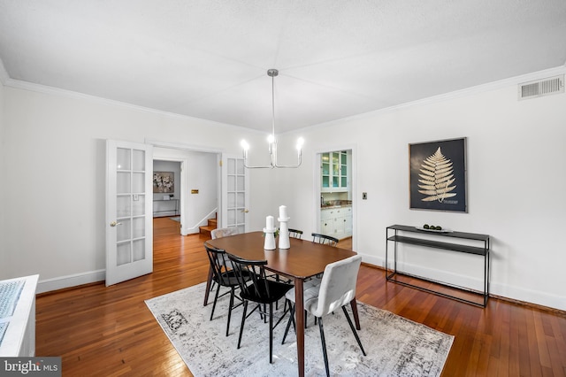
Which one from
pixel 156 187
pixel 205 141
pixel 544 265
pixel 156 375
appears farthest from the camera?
pixel 156 187

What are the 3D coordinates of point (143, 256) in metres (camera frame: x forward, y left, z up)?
(3.75, 2.19, -1.06)

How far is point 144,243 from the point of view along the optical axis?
3.75 m

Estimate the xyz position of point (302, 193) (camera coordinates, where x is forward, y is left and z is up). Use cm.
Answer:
(519, -43, -11)

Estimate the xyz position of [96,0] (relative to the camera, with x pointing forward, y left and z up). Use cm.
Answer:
(162, 126, 128)

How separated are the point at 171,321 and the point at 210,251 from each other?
0.88 metres

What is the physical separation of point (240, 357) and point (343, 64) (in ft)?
9.44

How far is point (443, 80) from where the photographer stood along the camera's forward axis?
113 inches

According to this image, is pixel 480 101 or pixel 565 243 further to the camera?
pixel 480 101

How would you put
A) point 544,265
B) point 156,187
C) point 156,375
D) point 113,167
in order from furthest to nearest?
point 156,187 → point 113,167 → point 544,265 → point 156,375

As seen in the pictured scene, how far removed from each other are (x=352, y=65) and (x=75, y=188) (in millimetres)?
3853

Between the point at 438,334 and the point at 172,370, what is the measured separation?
7.61ft

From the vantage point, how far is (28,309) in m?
1.24

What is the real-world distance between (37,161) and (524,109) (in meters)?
5.93

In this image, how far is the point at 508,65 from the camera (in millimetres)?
2514

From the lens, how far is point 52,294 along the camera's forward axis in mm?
3051

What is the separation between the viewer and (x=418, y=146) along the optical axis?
3.53 metres

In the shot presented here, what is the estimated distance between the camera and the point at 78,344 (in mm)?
2098

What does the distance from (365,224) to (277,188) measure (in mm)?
2297

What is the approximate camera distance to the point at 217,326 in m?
2.36

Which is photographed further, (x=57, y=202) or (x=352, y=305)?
(x=57, y=202)

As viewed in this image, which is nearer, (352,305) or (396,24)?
(396,24)

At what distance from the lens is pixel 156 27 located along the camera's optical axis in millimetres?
1901
